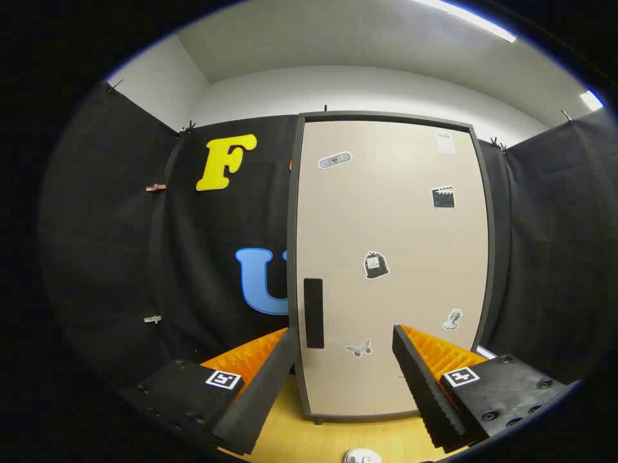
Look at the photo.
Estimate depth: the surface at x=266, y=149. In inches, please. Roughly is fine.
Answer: ~32 inches
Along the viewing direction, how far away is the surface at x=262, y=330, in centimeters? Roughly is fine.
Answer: ~73 centimeters
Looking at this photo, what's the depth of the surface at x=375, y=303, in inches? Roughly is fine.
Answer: ~12 inches
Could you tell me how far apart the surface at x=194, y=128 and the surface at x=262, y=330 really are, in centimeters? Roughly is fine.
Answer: ~114 centimeters
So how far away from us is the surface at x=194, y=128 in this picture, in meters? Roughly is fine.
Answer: ~0.86 meters
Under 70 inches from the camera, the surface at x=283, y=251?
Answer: Yep
